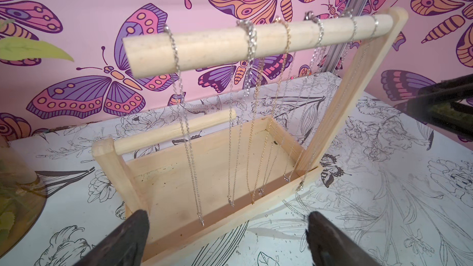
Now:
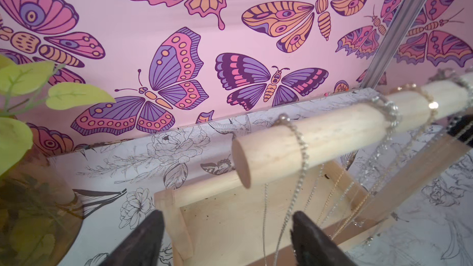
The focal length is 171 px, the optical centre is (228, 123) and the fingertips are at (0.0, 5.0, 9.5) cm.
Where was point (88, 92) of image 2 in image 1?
[43, 48]
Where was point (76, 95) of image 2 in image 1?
[29, 49]
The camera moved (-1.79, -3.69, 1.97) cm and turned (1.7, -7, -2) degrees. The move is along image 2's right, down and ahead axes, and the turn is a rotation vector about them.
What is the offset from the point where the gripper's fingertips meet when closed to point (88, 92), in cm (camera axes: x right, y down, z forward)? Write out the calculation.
Same point in image 1: (43, 48)
Lens distortion: small, but non-square pixels can throw off triangulation
Depth by eye ≈ 15.1 cm
Right of the camera ≈ -12.3 cm
Down from the camera ≈ -2.6 cm
From the fingertips = (right, down, depth) − fingertips = (-12.3, -2.6, 15.1) − (0.0, 5.0, 9.5) = (-12.3, -7.6, 5.6) cm
Between the fingers? no
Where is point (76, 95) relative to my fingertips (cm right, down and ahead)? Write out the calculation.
Same point in image 1: (29, 49)
Lens distortion: small
With the camera's turn undone = (29, 49) rotated by (-1.7, 7, 2) degrees = (76, 58)
Disparity in y = 58 − 95 = -37 px
Pixels from centre = 58 − 123 = -65 px
Depth = (focal length × move down − pixels from centre × move ahead) / disparity = (171 × (-3.69) − (-65) × 1.97) / (-37) = (-630.99 − (-128.05)) / (-37) = -502.94 / (-37) = 13.6 cm
Right of the camera = (x − centre x) × depth / focal length = (76 − 228) × 13.6 / 171 = -12.1 cm
Down from the camera = (y − centre y) × depth / focal length = (95 − 123) × 13.6 / 171 = -2.2 cm
From the fingertips = (right, down, depth) − fingertips = (-12.1, -2.2, 13.6) − (0.0, 5.0, 9.5) = (-12.1, -7.2, 4.1) cm
Between the fingers? no
